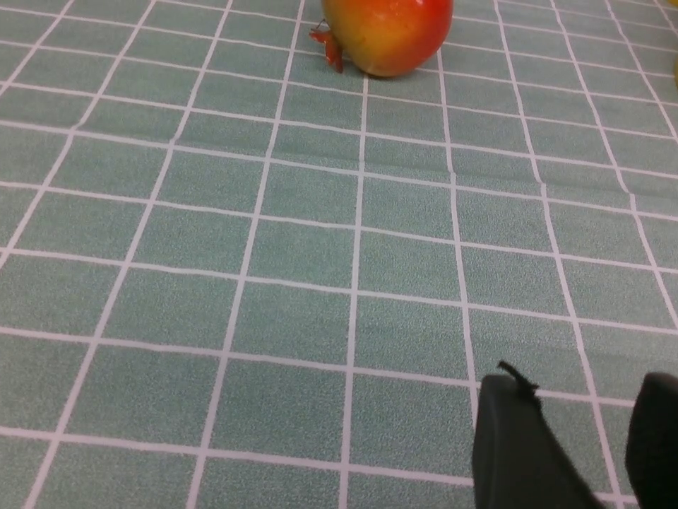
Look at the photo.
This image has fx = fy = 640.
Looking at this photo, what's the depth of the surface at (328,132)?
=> About 14.0 inches
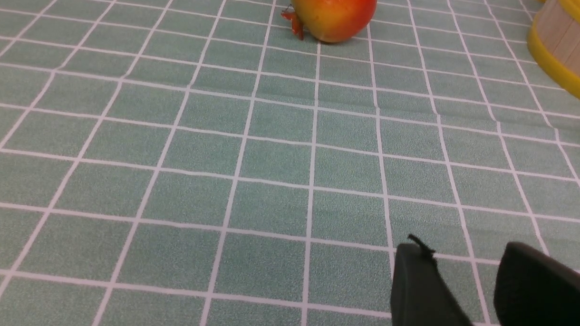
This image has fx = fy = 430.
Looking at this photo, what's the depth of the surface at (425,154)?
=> About 12.3 inches
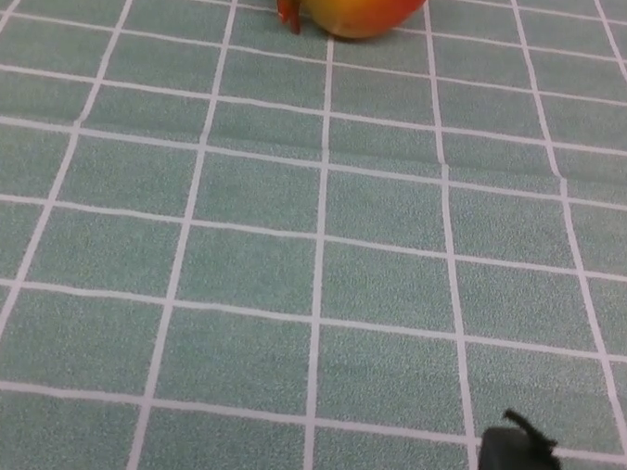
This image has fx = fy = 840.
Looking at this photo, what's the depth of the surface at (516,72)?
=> About 16.2 inches
